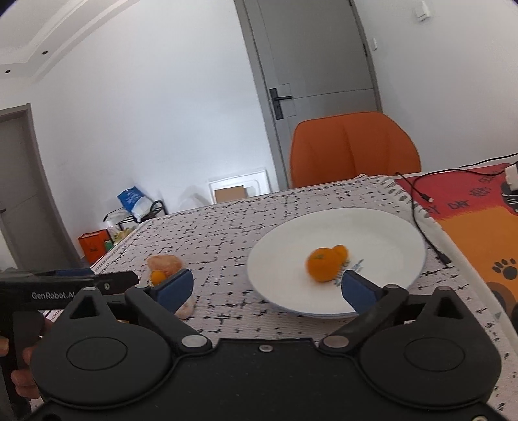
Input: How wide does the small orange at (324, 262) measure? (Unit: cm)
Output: 3.8 cm wide.
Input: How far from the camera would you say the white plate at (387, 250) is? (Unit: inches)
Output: 10.5 in.
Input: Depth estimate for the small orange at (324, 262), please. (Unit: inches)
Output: Somewhere near 10.1 in.
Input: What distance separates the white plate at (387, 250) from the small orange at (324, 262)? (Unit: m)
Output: Estimated: 0.086 m.
